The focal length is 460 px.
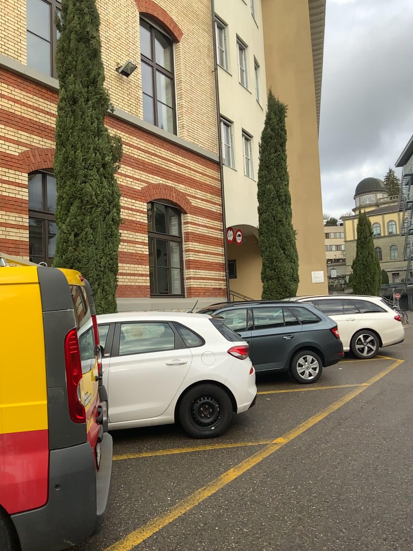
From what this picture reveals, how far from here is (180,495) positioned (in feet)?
12.1

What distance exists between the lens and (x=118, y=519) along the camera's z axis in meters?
3.30

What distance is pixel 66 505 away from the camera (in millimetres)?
2553

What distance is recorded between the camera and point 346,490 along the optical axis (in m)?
3.68

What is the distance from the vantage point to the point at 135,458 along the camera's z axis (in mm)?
4680

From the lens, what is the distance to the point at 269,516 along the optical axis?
3.32 metres

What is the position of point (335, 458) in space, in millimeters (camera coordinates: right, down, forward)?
(1227, 1782, 4320)

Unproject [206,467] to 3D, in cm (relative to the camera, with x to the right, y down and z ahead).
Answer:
(1, 186, 432)

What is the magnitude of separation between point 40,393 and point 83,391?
288 mm

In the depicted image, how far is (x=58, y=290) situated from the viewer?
105 inches

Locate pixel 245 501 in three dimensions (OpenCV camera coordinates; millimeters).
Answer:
(308, 1801, 3557)

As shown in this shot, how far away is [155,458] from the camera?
4.64 meters

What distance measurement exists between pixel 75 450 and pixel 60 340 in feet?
2.05

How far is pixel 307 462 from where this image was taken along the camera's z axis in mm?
4262
